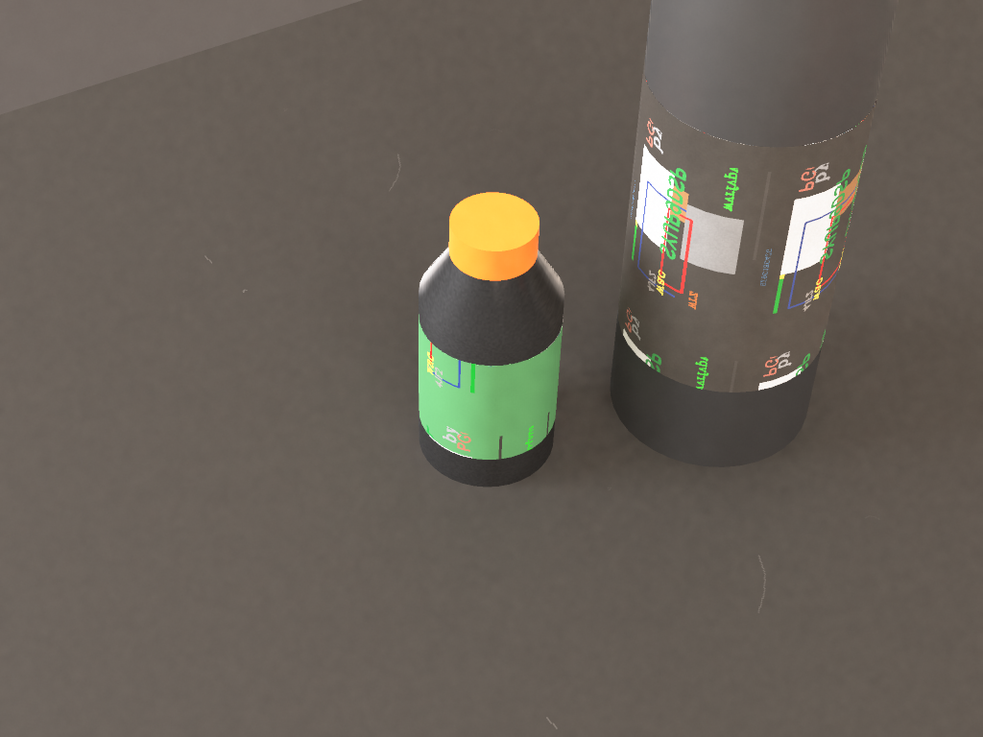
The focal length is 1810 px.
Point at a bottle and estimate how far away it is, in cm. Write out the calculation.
Pixel: (490, 345)
Edges: (419, 339), (561, 339)
Span in pixels = 561 - 419 = 142 px
Actual span ≈ 4.9 cm
Depth = focal length × actual span / span in pixels = 1810 × 4.9 / 142 = 62.5 cm
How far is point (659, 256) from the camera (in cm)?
61.3
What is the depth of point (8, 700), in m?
0.590
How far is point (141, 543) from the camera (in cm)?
63.7
